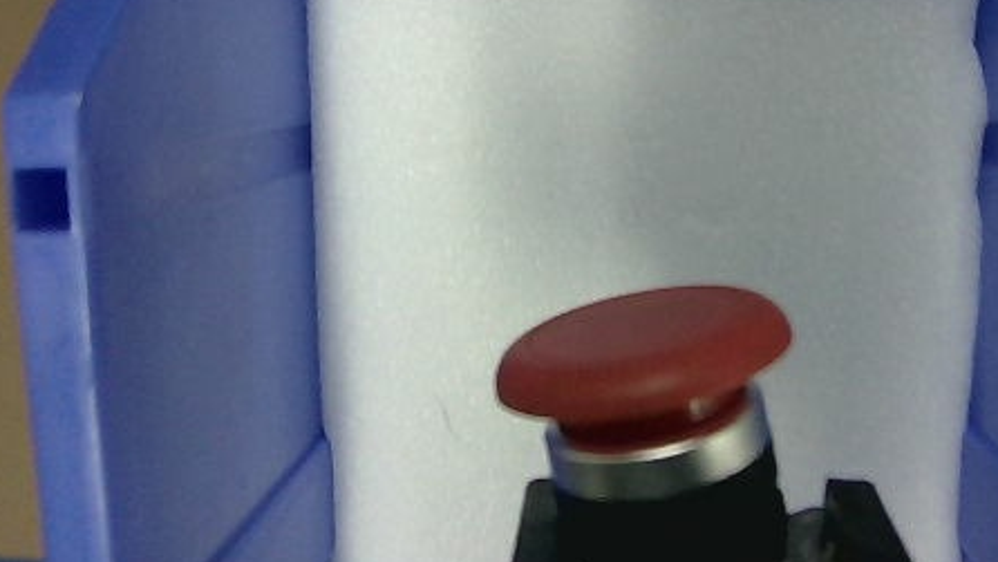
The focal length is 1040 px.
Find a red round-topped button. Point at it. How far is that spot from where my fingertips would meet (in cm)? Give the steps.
Where the fingertips would meet: pixel (715, 540), depth ≈ 16.0 cm
Red round-topped button: pixel (652, 363), depth ≈ 14.6 cm
Ahead = object depth - fingertip depth = 14.6 - 16.0 = -1.4 cm
Right of the fingertips ≈ -1.0 cm
Down from the fingertips ≈ -3.0 cm
Total distance = sqrt(ahead^2 + right^2 + down^2) = sqrt((-1.4)^2 + (-1.0)^2 + (-3.0)^2) = 3.5 cm
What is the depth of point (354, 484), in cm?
28.0
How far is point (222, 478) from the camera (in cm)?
21.9
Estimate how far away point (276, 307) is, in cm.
24.8
